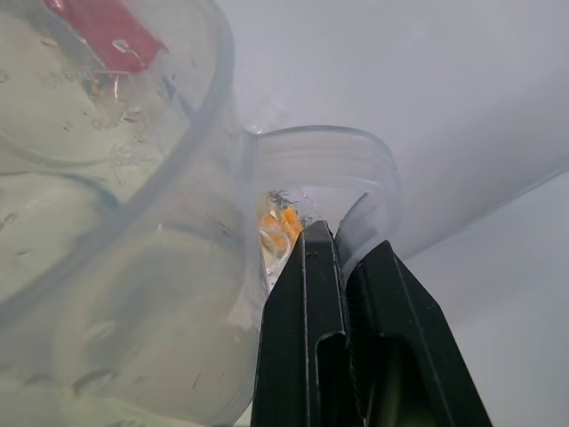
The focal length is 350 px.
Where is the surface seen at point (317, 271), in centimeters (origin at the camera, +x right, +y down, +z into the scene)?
(0.8, 1.2, 6.9)

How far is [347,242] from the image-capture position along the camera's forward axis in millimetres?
78

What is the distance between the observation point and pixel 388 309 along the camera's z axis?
62 millimetres

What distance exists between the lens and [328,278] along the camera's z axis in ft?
0.22

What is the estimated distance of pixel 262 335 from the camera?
63mm

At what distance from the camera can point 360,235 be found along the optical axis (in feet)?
0.25

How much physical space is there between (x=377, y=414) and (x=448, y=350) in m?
0.02

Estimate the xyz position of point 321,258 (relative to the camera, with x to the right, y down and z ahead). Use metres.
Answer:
(0.009, 0.009, 0.073)

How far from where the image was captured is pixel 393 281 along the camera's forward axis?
0.219 feet

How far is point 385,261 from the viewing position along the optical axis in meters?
0.07

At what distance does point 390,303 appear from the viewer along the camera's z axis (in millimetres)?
63

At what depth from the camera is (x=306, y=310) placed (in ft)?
0.21

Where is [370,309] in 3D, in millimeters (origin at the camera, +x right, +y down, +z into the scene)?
(16, 17, 63)
